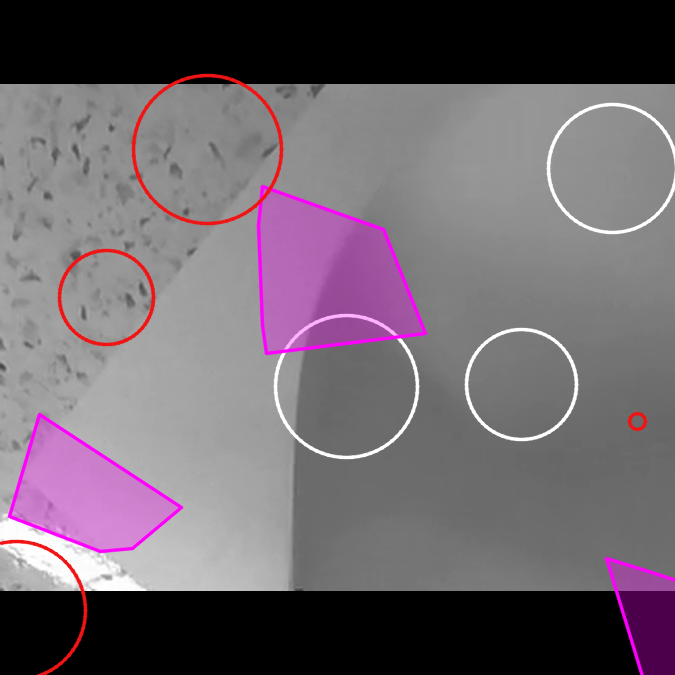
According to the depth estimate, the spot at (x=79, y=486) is 14.3 cm from the camera.
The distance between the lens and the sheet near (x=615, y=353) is 13.0 cm.
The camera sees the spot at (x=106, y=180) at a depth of 14.1 cm.
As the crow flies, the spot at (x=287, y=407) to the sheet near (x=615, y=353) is 5.3 cm.
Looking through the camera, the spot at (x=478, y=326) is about 13.3 cm away.
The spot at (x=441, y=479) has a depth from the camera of 13.4 cm.
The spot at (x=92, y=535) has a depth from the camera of 14.3 cm.
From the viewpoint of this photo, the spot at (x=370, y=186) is 13.5 cm away.
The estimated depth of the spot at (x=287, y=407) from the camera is 13.7 cm.
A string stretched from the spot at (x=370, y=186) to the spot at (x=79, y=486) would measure 7.3 cm.
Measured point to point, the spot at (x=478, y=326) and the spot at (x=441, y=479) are 2.6 cm apart.
